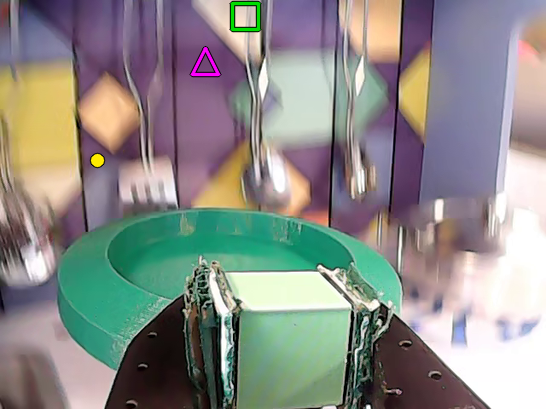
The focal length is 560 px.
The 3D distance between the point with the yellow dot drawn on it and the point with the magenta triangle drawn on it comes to 81 mm.
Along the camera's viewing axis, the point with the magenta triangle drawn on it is 311 mm out.
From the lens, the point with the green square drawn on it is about 314 mm away.
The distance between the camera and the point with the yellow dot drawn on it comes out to 295 mm.
